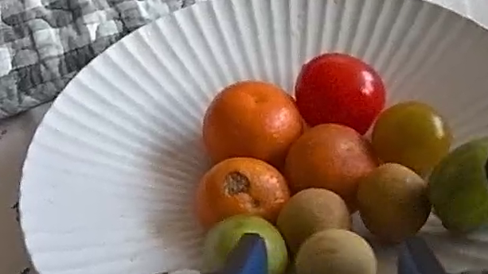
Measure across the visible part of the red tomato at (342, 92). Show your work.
Physical span ≈ 3.9 cm
Endpoints: (296, 84), (386, 100)
Span in pixels = √((386 − 296)² + (100 − 84)²) = 91 px
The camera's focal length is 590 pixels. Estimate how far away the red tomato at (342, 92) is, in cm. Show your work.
Distance from the camera = focal length × physical span / span in pixels = 590 × 3.9 / 91 = 25.3 cm
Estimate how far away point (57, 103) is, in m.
0.244
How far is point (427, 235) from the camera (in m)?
0.215
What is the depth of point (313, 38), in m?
0.296
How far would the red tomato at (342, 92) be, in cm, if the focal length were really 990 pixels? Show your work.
Distance from the camera = focal length × physical span / span in pixels = 990 × 3.9 / 91 = 42.4 cm
